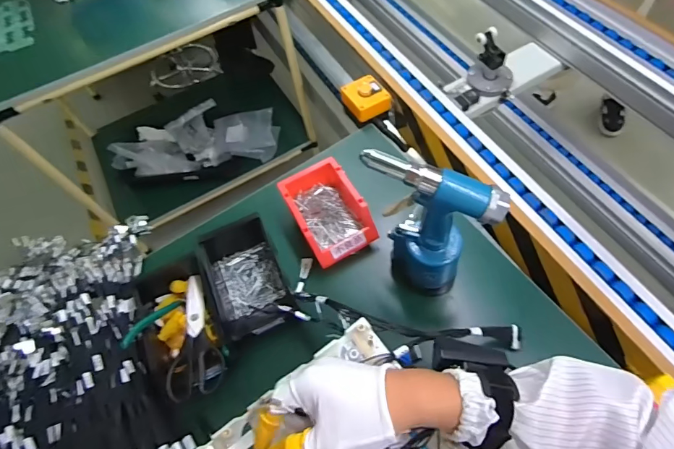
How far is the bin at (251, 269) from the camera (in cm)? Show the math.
Opposite edges: (221, 227), (263, 333)
Physical size ≈ 18.1 cm
Size in pixels = √((263 − 221)² + (333 − 227)²) = 114 px
Focal length ≈ 410 px
Distance from the camera = focal length × physical size / size in pixels = 410 × 18.1 / 114 = 65.1 cm
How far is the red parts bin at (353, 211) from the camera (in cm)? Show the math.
Opposite edges: (308, 167), (354, 253)
Physical size ≈ 16.9 cm
Size in pixels = √((354 − 308)² + (253 − 167)²) = 98 px
Distance from the camera = focal length × physical size / size in pixels = 410 × 16.9 / 98 = 70.7 cm
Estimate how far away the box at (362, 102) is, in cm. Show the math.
Opposite edges: (347, 109), (387, 90)
Physical size ≈ 9.1 cm
Size in pixels = √((387 − 347)² + (109 − 90)²) = 44 px
Distance from the camera = focal length × physical size / size in pixels = 410 × 9.1 / 44 = 84.8 cm
